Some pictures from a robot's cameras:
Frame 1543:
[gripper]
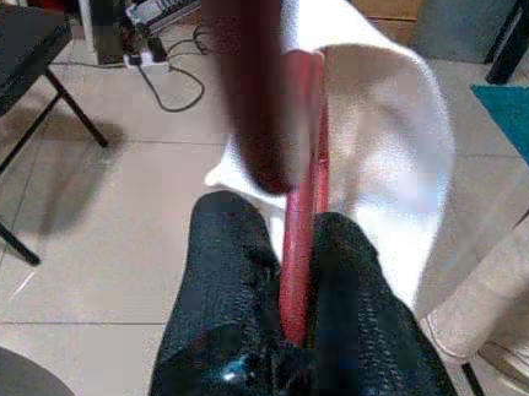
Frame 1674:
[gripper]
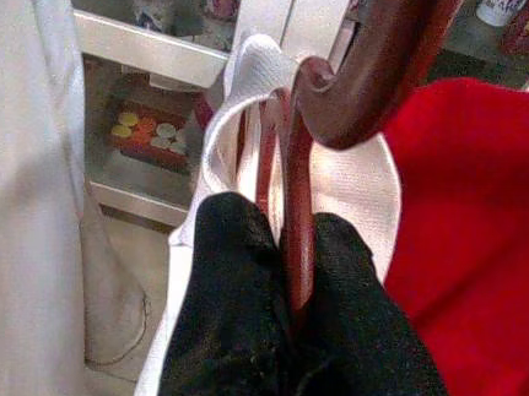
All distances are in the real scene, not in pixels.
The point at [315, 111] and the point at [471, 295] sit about 17 cm from each other.
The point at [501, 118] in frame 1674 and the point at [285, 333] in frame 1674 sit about 15 cm from each other.
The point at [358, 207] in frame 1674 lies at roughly 14 cm from the camera.
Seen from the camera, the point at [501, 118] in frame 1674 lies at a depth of 19 cm.
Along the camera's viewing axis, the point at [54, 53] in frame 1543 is 97 cm out.
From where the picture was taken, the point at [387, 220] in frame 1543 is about 12 cm away.
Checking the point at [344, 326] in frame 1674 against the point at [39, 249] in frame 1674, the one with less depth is the point at [344, 326] in frame 1674.
